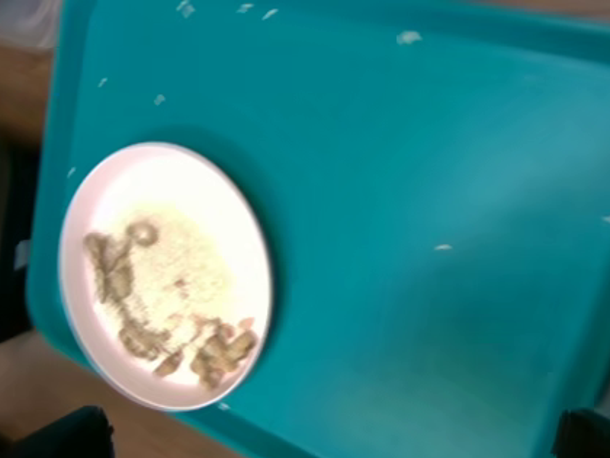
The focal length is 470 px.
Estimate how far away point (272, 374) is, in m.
0.33
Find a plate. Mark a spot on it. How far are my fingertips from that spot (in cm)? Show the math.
Where the fingertips would meet: pixel (333, 433), depth ≈ 9.5 cm
Plate: pixel (153, 175), depth ≈ 33.3 cm
Ahead = object depth - fingertip depth = 33.3 - 9.5 = 23.8 cm
Right of the fingertips ≈ -12.8 cm
Down from the fingertips ≈ -9.5 cm
Distance = √(ahead² + right² + down²) = √(23.8² + (-12.8)² + (-9.5)²) = 28.6 cm
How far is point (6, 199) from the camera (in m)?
0.37
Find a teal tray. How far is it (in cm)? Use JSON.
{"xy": [488, 140], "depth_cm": 25.9}
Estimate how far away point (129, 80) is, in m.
0.35
